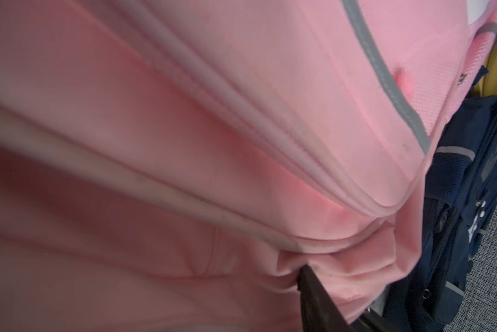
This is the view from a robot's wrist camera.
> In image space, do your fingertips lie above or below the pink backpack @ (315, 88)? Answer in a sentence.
In the image, the fingertips are below the pink backpack @ (315, 88).
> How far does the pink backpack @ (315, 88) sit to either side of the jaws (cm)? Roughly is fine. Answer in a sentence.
For the fingers to line up with the pink backpack @ (315, 88), the hand should shift 2 cm to the right.
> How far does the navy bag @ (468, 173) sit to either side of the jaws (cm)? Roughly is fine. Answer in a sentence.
For the fingers to line up with the navy bag @ (468, 173), the hand should shift 32 cm to the right.
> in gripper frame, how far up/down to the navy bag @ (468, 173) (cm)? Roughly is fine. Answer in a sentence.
The up/down offset of the navy bag @ (468, 173) from the tool axis, in the gripper's own frame, is 5 cm down.
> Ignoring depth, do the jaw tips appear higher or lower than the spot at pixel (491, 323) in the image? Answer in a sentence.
The jaw tips are higher in the image.
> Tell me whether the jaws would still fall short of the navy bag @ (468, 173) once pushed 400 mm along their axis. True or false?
False
